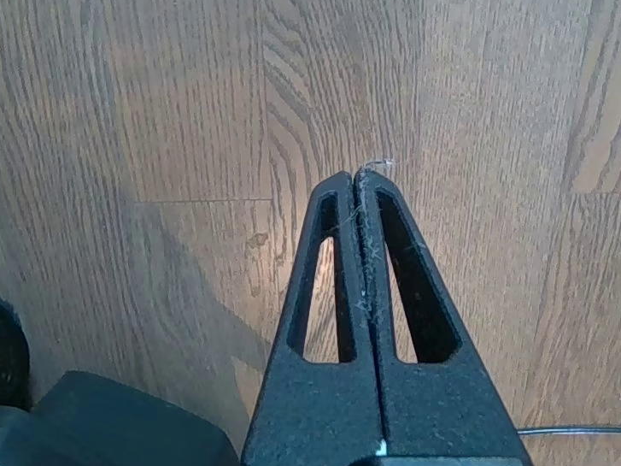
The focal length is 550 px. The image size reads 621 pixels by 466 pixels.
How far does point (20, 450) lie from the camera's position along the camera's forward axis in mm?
349

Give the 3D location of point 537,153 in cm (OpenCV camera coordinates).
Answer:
(18.7, -6.6, 45.1)

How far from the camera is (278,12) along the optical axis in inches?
16.20

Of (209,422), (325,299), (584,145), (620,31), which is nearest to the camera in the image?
(620,31)

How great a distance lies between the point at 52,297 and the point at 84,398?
0.345 ft

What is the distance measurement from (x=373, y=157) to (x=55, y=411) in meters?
0.341

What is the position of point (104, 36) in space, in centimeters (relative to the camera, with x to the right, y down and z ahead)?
(-16.2, -15.4, 42.3)

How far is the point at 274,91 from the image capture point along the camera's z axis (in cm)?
43.9

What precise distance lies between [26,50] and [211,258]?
23.0 centimetres

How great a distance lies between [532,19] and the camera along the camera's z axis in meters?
0.407

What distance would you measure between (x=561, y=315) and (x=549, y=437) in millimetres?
151

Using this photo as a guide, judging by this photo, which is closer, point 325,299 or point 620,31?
point 620,31

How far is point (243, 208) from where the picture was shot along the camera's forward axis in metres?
0.484

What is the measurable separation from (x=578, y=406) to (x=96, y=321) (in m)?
0.491

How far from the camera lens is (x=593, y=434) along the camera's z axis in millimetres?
580

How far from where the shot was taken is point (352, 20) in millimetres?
413

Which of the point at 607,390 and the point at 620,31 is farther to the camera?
the point at 607,390

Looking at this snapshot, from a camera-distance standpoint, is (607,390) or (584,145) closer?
(584,145)

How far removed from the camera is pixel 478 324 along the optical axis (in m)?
0.525

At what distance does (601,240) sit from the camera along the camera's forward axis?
484mm

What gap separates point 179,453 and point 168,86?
0.324 m

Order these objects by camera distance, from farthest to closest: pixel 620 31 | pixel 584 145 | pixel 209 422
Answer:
1. pixel 209 422
2. pixel 584 145
3. pixel 620 31

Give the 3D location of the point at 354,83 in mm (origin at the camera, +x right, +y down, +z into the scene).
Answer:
(34, -119, 433)
